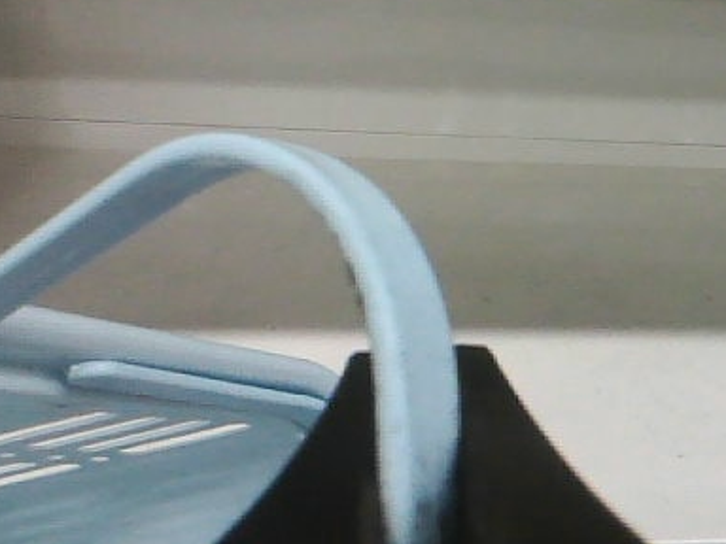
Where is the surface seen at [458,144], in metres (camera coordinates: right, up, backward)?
(0.067, 0.091, -0.652)

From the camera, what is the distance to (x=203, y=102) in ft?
2.08

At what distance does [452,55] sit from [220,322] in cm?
26.5

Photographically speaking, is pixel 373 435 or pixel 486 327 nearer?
pixel 373 435

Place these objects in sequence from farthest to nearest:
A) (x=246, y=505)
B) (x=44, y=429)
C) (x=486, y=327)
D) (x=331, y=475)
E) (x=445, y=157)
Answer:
(x=445, y=157)
(x=486, y=327)
(x=246, y=505)
(x=44, y=429)
(x=331, y=475)

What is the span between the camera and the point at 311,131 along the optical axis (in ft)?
2.12

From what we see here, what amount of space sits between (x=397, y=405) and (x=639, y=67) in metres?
0.59

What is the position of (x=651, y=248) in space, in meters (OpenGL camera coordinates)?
(0.178, 0.014, -0.567)

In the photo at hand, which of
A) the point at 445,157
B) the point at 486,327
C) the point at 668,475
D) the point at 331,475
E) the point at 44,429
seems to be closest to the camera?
the point at 331,475

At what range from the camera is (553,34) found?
2.015 ft

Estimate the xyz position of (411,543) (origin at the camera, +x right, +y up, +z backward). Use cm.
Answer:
(0.4, -2.4, -8.8)

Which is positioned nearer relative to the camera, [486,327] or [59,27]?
[486,327]

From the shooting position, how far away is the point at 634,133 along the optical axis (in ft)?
2.17

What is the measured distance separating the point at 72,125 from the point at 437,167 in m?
0.24

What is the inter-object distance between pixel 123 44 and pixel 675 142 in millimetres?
394

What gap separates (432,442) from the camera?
93 mm

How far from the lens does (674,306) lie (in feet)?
1.69

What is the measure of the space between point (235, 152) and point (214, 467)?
0.550 feet

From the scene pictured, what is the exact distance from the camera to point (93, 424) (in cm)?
23.6

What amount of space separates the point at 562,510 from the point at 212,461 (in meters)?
0.20

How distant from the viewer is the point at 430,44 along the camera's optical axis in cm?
61.5

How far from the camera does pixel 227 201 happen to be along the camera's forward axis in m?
0.56
